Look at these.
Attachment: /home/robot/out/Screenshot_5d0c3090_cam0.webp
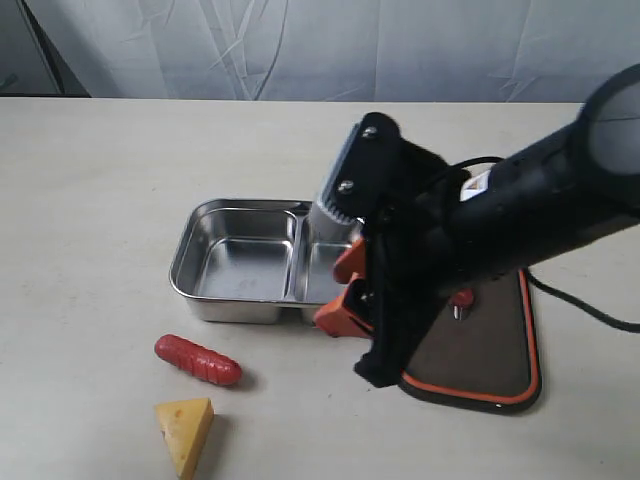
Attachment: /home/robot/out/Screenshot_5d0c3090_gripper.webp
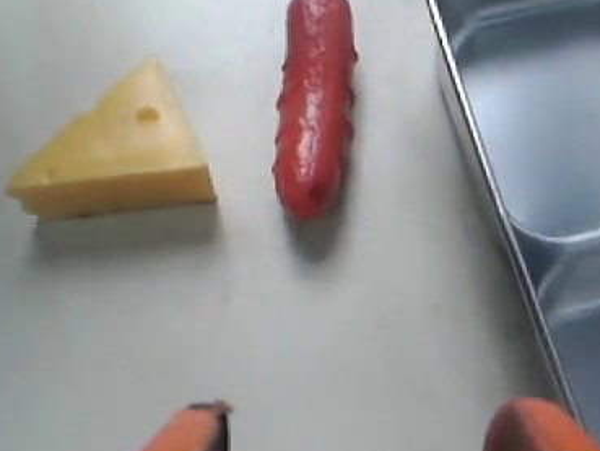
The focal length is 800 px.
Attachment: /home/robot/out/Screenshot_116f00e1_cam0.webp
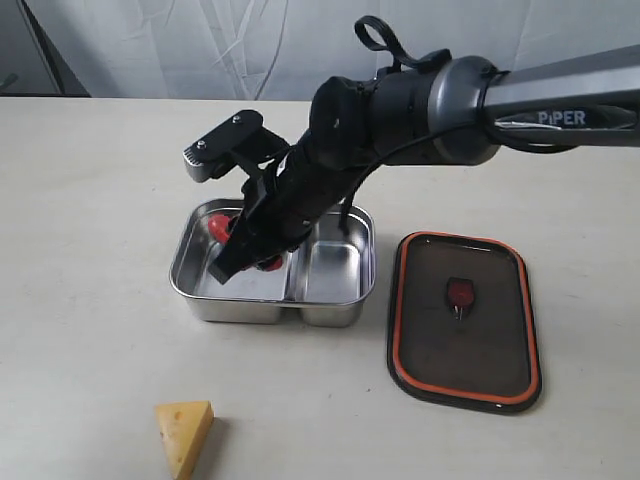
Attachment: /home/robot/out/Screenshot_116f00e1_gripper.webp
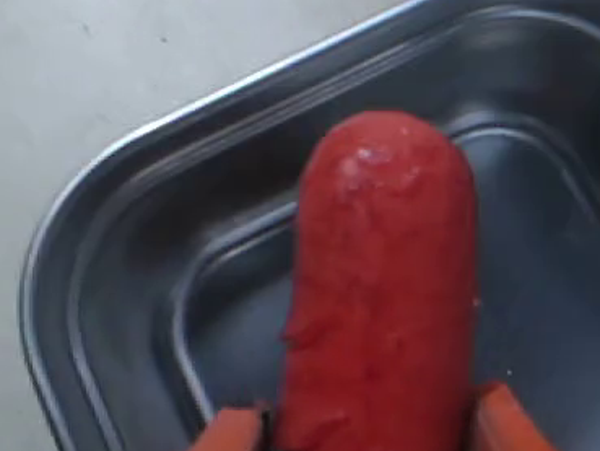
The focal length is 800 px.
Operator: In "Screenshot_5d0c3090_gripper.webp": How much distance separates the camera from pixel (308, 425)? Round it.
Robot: 29 cm
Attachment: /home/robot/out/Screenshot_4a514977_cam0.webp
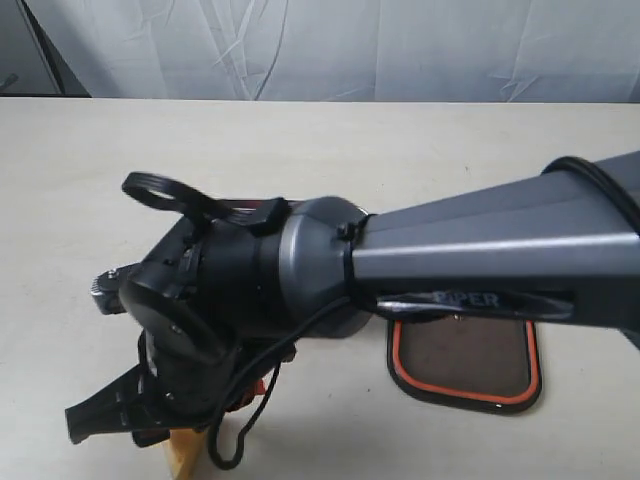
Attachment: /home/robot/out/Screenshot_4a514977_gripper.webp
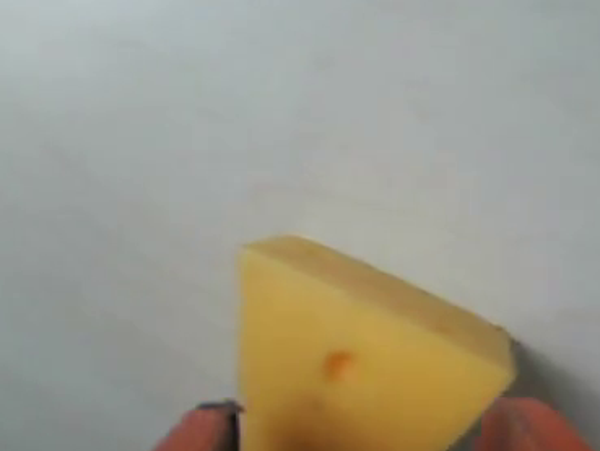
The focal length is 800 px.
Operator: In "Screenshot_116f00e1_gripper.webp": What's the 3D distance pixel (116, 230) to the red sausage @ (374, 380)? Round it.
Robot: 10 cm
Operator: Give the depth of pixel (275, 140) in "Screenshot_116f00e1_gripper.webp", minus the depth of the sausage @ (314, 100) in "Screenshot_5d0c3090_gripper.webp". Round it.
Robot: -11 cm
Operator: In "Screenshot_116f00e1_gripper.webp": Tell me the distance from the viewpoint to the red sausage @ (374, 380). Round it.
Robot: 10 cm
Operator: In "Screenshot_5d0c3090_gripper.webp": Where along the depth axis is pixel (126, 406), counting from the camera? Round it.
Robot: 29 cm
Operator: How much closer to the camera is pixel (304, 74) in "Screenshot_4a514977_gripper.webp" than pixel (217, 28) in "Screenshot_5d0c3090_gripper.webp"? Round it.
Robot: 18 cm
